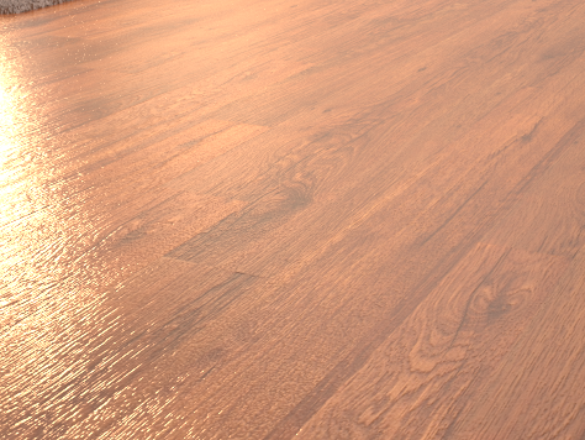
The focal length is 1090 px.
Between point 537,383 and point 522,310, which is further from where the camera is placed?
point 522,310

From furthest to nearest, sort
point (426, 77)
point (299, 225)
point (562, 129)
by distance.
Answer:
point (426, 77) → point (562, 129) → point (299, 225)

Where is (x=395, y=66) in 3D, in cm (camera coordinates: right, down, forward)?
(18, -27, 200)

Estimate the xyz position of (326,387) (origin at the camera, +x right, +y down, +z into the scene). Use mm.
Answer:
(27, 133, 857)

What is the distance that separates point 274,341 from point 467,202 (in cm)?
44

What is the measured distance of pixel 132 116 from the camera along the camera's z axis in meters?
1.64

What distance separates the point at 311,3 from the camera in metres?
2.66

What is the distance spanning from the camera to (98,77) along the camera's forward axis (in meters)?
1.89

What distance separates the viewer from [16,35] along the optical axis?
2242 millimetres

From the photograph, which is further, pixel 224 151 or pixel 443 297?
pixel 224 151

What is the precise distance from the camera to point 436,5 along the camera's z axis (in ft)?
8.64

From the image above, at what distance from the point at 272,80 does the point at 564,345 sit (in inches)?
40.7

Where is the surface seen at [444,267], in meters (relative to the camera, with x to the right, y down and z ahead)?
(0.15, 0.05, 1.10)

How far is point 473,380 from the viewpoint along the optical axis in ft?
2.87

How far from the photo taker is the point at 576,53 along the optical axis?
212 centimetres

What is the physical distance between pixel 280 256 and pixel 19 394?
362 millimetres

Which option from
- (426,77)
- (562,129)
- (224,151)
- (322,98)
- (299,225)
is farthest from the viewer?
(426,77)

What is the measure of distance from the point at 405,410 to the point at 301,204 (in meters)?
0.48

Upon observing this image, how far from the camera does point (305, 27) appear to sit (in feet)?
7.71

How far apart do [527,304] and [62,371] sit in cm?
43

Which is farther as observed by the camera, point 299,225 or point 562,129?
point 562,129

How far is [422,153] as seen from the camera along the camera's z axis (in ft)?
4.84

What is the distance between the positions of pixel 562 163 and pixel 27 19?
1400 mm
